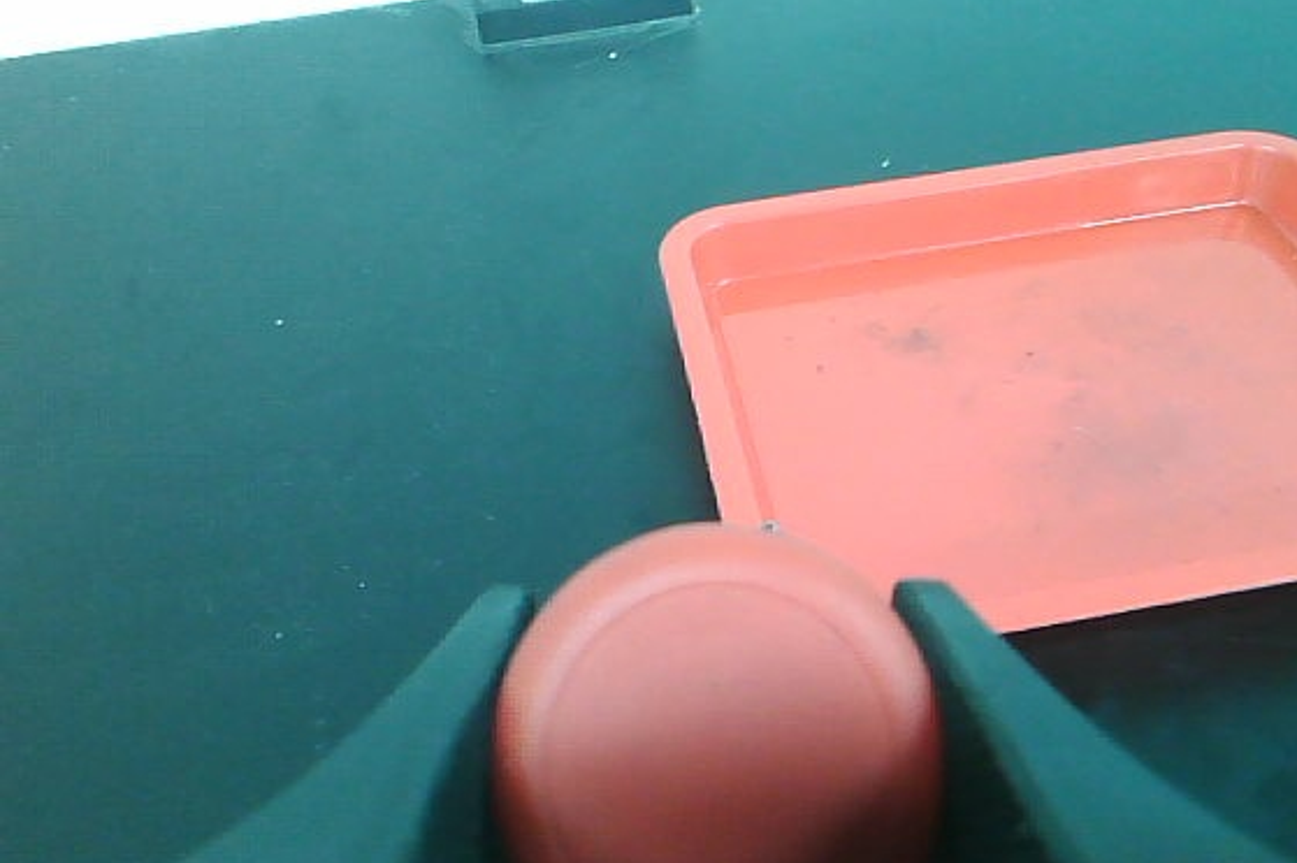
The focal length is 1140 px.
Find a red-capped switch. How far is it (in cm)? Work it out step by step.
Position in the image: (722, 773)
Opposite edges: (495, 752), (940, 752)
Size in the image = 940 − 495 = 445 px
Physical size ≈ 3.7 cm
Depth = focal length × physical size ÷ size in the image = 1140 × 3.7 ÷ 445 = 9.5 cm
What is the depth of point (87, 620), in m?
0.434
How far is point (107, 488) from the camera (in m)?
0.485
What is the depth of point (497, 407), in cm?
51.0
